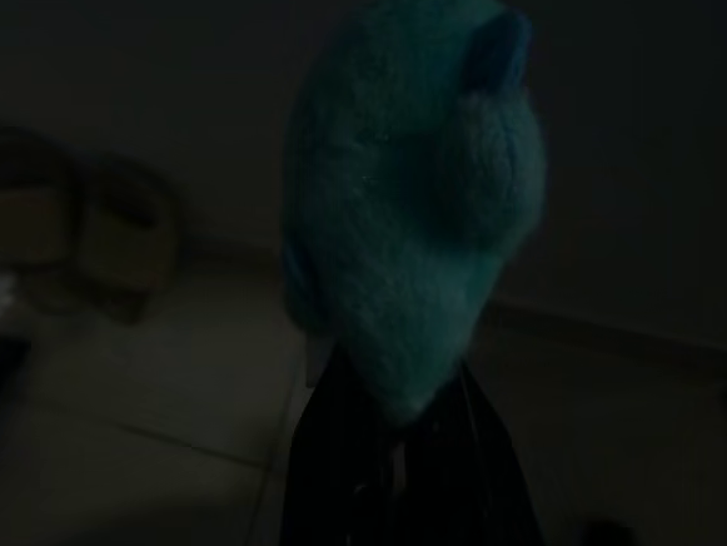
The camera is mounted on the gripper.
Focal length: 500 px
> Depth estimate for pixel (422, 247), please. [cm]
6.9 cm
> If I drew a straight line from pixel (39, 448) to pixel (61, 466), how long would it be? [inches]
1.8 in
